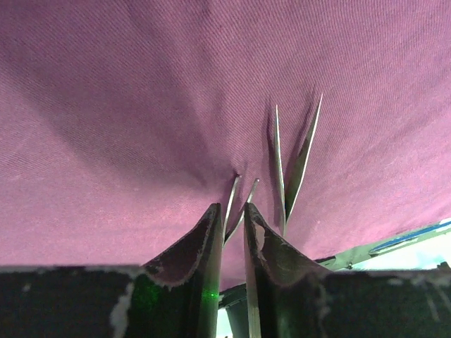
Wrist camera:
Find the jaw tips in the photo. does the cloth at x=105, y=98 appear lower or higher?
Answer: Higher.
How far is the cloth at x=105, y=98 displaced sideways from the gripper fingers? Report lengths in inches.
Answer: Left by 1.4 inches.
